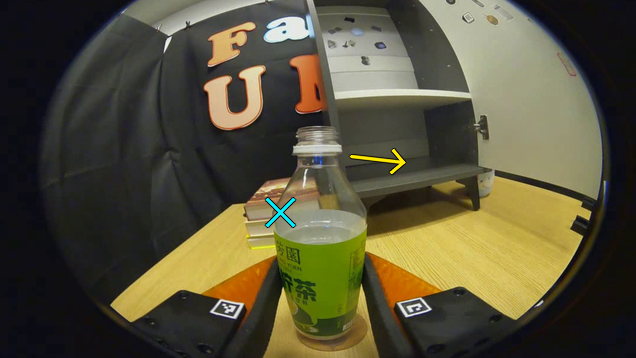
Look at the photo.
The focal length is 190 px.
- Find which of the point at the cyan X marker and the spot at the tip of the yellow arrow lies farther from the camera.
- The spot at the tip of the yellow arrow
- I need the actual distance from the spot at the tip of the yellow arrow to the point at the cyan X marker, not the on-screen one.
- Approximately 48.6 centimetres
